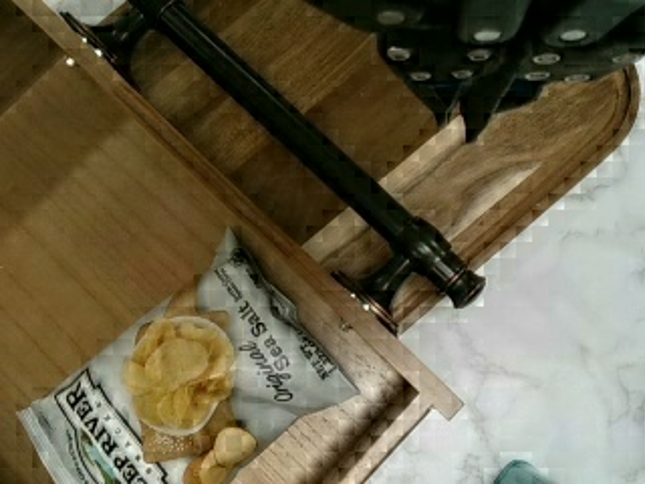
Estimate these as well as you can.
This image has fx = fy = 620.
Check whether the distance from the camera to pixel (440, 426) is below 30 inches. Yes.
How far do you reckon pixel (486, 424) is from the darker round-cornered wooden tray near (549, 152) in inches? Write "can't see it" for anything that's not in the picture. ~7.5 inches
